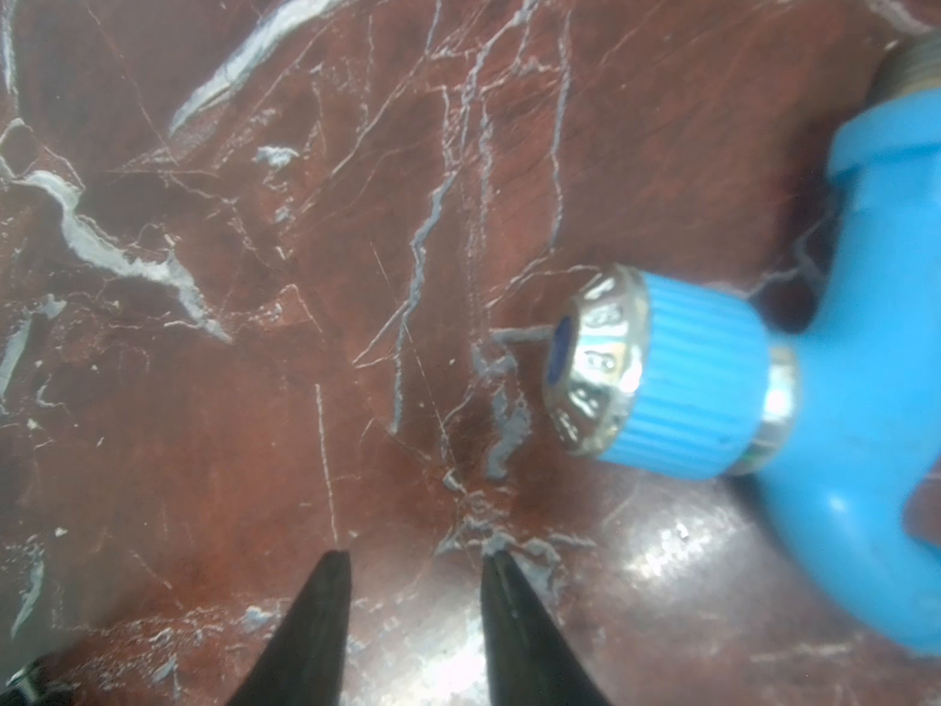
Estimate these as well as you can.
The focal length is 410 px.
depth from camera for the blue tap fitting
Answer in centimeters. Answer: 7.0 cm.
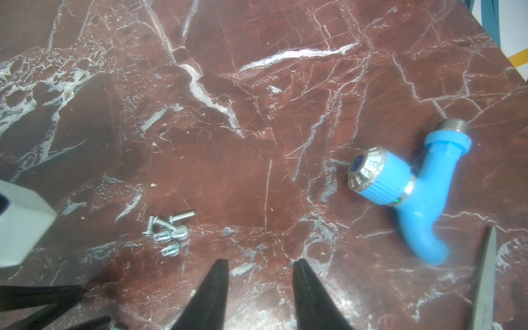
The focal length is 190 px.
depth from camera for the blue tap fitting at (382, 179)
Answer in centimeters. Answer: 13.4 cm.
